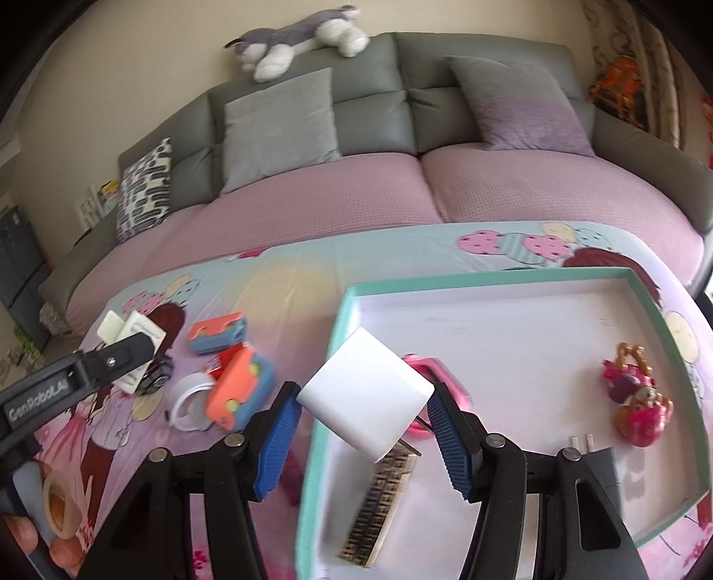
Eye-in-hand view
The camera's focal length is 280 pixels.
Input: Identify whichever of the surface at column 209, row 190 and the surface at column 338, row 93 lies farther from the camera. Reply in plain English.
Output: From the camera's viewpoint, the farther of the surface at column 209, row 190 and the surface at column 338, row 93 is the surface at column 209, row 190.
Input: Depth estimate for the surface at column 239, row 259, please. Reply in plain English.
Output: The surface at column 239, row 259 lies at roughly 0.396 metres from the camera.
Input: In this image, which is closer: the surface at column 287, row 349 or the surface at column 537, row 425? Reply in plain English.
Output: In the depth comparison of the surface at column 287, row 349 and the surface at column 537, row 425, the closer one is the surface at column 537, row 425.
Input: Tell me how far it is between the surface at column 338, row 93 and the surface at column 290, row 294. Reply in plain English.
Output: Taking depth into account, the surface at column 338, row 93 and the surface at column 290, row 294 are 0.850 metres apart.
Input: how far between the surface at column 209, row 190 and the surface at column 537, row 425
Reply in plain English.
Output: A straight line from the surface at column 209, row 190 to the surface at column 537, row 425 would be 1.220 metres long.
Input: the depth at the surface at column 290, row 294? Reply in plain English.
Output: In this image, the depth of the surface at column 290, row 294 is roughly 0.299 metres.
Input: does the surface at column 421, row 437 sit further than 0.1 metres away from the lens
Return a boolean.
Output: true
